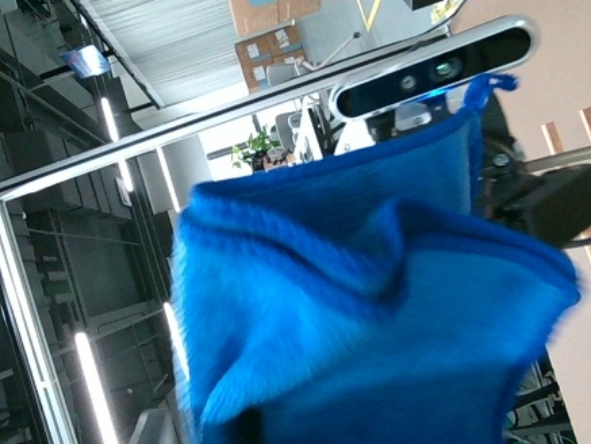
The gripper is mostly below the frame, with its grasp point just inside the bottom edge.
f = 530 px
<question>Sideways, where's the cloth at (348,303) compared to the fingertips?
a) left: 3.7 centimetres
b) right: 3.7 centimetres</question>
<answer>b</answer>
